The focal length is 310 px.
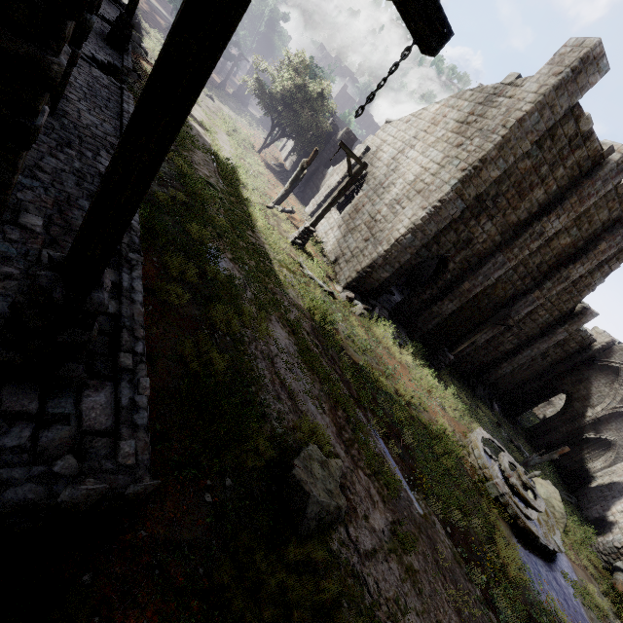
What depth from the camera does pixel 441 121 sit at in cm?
1566

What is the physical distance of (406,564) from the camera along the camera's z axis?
5.82 m

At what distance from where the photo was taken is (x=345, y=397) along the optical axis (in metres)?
8.31

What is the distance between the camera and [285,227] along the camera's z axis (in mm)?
15430

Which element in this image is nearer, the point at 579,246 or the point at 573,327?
the point at 579,246

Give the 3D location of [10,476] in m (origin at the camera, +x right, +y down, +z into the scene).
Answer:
(-2.49, 1.36, 2.57)

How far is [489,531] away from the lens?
8.67 m

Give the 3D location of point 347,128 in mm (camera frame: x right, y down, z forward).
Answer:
(2741, -14081, 24031)

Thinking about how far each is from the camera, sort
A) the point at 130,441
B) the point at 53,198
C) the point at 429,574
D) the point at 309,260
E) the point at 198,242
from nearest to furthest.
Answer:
the point at 130,441
the point at 53,198
the point at 429,574
the point at 198,242
the point at 309,260

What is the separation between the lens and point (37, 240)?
4363 mm

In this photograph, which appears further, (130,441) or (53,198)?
(53,198)

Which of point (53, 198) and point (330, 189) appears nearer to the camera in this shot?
point (53, 198)

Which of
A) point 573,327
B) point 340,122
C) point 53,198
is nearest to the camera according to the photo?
point 53,198

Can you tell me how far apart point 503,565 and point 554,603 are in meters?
2.08

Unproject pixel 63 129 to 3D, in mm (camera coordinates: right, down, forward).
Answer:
(-5247, -3845, 6598)

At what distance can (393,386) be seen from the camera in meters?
11.1

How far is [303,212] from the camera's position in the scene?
872 inches

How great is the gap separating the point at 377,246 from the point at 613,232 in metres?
12.3

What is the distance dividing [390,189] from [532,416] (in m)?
37.4

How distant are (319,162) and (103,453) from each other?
2608 cm

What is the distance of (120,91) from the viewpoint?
404 inches

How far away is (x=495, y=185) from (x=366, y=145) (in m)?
9.57

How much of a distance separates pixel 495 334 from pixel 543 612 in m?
15.2
